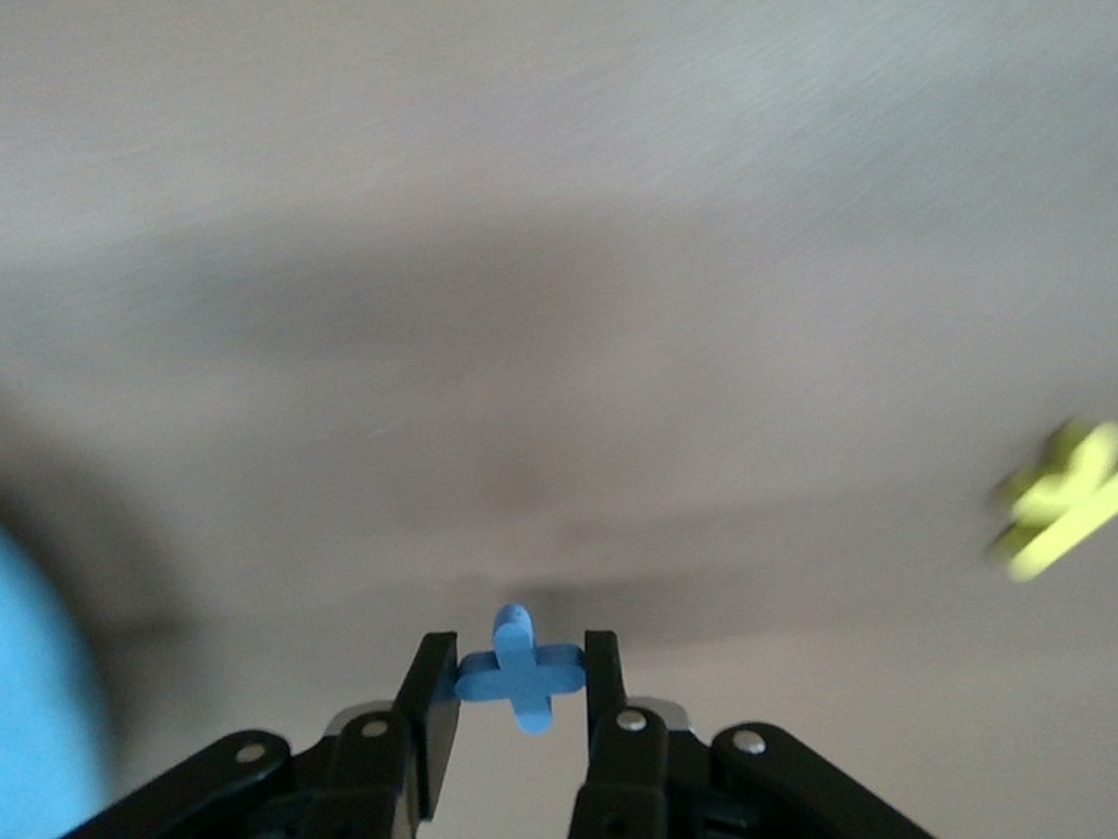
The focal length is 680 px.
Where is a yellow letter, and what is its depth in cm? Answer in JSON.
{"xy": [1064, 506], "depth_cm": 16.1}
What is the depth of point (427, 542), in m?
0.174
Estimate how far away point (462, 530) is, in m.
0.173
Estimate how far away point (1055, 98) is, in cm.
14.1
